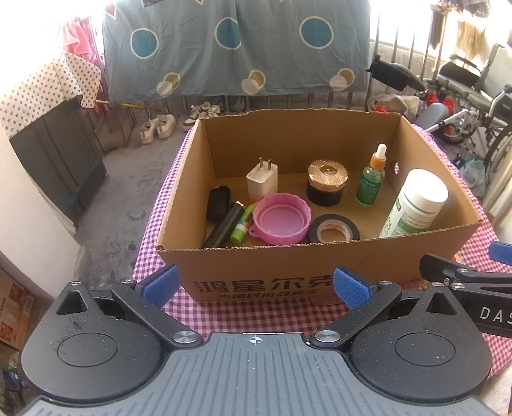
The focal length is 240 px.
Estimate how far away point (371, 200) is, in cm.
31.2
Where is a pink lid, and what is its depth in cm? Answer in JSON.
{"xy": [281, 217], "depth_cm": 31.1}
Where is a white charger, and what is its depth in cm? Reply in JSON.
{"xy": [262, 179], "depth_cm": 30.1}
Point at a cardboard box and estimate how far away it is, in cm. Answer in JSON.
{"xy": [224, 148], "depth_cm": 33.4}
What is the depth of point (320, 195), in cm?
31.9
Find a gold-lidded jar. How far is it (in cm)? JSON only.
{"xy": [328, 176], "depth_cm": 30.7}
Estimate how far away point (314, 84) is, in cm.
134.1
